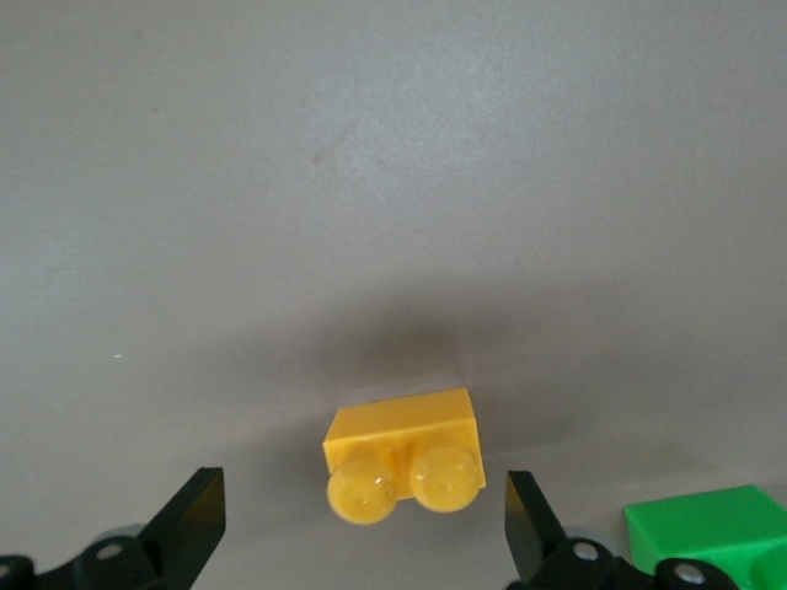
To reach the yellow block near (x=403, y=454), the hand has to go right.
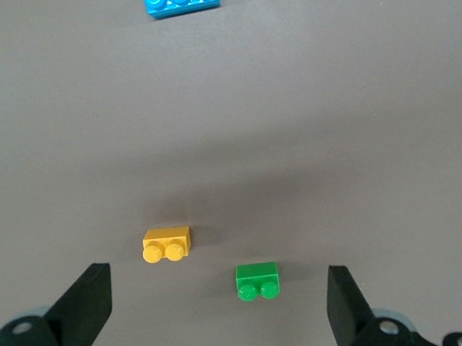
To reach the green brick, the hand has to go right.
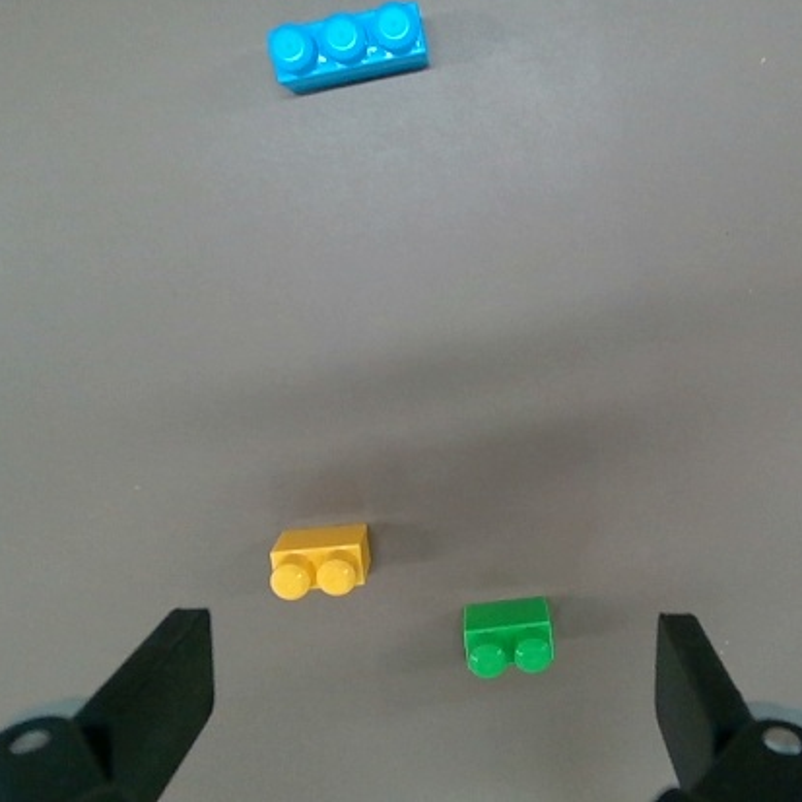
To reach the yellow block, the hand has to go left.
